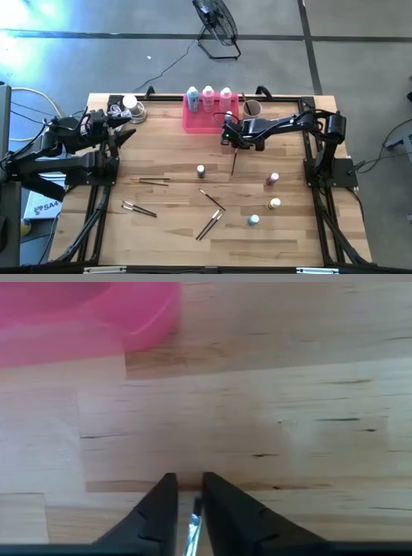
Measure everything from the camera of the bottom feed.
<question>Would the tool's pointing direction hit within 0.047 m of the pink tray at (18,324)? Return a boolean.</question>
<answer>false</answer>
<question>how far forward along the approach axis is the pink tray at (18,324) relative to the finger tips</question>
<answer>1 in</answer>
